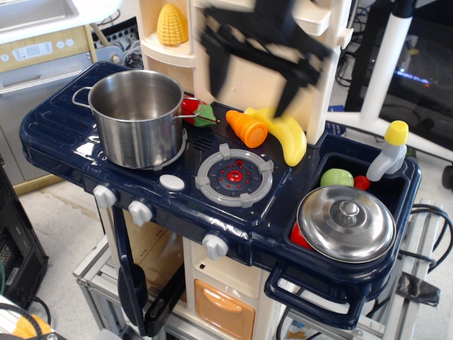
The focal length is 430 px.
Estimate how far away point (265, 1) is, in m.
0.29
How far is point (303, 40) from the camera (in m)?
0.32
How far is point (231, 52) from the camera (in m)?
0.34
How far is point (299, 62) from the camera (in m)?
0.32
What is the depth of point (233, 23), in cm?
31.9
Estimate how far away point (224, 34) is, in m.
0.33
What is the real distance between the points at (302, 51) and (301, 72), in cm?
1.6
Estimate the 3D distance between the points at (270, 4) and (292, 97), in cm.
7.3
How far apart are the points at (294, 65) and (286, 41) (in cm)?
2.2
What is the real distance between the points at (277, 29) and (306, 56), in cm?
3.7
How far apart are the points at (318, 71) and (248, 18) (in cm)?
6.6
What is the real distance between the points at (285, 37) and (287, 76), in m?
0.03
